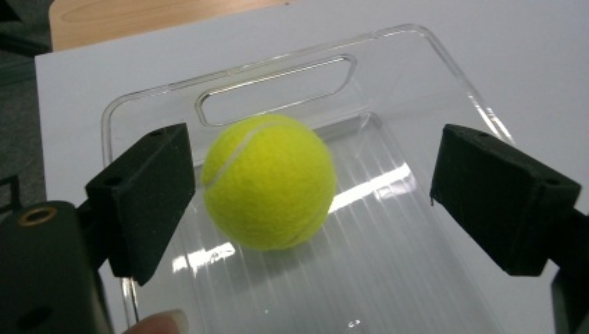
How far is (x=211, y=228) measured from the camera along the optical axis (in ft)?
0.580

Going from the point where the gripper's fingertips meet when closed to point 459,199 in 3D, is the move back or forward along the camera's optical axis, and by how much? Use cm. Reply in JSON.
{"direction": "back", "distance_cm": 1.8}

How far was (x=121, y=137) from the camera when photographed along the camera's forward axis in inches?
5.19

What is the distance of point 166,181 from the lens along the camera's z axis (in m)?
0.085

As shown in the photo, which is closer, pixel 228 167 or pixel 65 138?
pixel 228 167

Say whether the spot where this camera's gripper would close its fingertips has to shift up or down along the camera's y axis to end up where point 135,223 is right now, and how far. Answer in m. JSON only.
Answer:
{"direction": "down", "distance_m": 0.018}

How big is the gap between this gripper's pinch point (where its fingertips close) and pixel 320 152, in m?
0.032

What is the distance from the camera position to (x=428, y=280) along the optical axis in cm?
17.1

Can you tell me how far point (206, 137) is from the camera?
0.662ft

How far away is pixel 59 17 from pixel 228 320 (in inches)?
12.13

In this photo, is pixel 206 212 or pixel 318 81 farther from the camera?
pixel 318 81

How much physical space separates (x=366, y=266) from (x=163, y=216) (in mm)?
125

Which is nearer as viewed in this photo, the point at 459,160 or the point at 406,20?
the point at 459,160

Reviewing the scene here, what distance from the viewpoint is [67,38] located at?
266mm

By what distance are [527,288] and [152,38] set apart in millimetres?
312

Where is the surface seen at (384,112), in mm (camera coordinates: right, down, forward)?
(65, -40, 218)

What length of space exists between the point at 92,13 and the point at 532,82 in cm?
39.0

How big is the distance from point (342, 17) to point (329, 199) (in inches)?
7.27

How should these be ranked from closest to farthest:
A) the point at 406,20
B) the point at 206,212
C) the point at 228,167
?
the point at 228,167 → the point at 206,212 → the point at 406,20

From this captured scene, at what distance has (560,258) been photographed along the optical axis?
0.217ft

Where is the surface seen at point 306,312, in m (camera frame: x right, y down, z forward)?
(0.006, 0.077, 0.160)

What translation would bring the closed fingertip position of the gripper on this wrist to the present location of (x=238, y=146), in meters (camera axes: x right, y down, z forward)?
(-0.029, -0.004, 0.024)

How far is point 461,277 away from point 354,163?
0.091 meters

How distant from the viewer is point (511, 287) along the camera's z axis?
17.3 centimetres

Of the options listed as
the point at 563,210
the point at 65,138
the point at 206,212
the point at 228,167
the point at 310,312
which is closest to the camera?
the point at 563,210

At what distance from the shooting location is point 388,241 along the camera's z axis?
179 millimetres

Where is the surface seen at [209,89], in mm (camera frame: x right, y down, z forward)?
(-40, -37, 142)
